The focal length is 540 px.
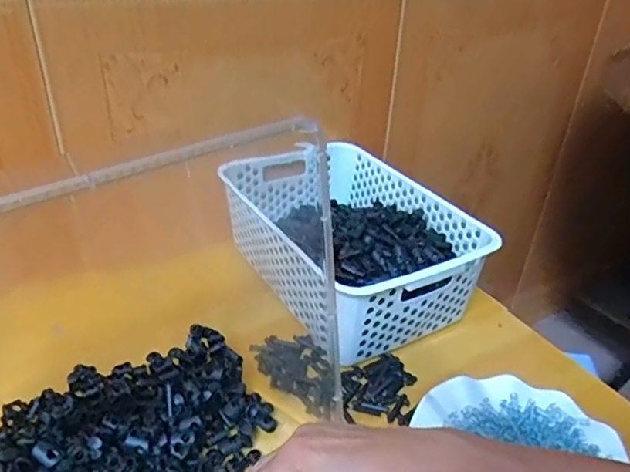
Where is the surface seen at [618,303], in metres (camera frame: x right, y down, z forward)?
(0.753, 0.167, 1.344)

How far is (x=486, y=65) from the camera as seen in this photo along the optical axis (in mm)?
825

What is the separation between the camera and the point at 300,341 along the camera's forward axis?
583 millimetres

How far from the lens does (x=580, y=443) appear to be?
0.471 meters

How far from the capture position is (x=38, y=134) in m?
0.566

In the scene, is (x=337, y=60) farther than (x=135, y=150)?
Yes

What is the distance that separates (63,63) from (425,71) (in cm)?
54.7

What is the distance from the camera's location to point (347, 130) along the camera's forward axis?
2.547 feet

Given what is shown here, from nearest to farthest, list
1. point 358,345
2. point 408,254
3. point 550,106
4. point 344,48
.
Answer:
point 358,345 < point 408,254 < point 344,48 < point 550,106

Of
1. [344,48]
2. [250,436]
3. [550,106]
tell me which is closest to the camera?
[250,436]

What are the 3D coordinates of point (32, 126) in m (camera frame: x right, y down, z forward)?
(-0.292, -0.113, 0.559)

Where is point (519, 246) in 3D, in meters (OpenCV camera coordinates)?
(0.494, 0.025, 1.311)

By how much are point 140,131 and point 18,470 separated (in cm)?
37.6

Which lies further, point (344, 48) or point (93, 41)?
point (344, 48)

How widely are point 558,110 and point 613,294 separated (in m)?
0.601

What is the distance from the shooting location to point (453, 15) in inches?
29.98

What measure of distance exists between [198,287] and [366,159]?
29.3 cm

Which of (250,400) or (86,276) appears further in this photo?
(86,276)

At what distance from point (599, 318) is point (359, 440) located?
125.1 cm

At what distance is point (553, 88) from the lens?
890mm

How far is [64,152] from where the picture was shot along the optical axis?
0.587 metres

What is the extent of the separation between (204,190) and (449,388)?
35.8 centimetres

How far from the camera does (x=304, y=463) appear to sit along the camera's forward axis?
34.6 centimetres
